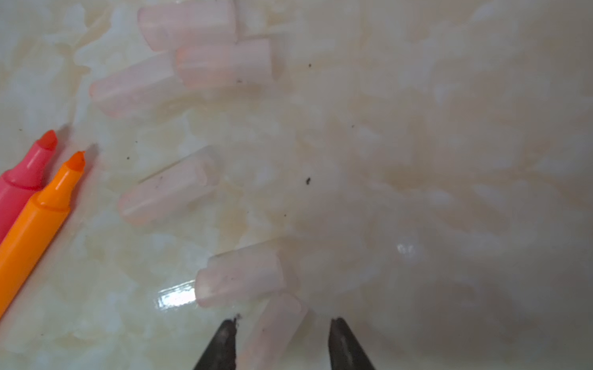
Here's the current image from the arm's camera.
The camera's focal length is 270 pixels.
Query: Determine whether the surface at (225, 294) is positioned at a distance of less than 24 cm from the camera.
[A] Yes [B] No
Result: A
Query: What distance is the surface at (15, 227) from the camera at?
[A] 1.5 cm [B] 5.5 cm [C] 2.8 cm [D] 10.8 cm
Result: D
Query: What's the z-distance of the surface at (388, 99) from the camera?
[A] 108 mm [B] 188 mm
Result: A
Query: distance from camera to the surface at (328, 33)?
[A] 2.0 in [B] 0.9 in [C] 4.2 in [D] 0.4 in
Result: C
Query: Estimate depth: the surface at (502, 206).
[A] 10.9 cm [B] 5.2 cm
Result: A
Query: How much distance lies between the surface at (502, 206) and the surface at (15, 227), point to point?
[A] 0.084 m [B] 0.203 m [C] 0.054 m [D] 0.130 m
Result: B
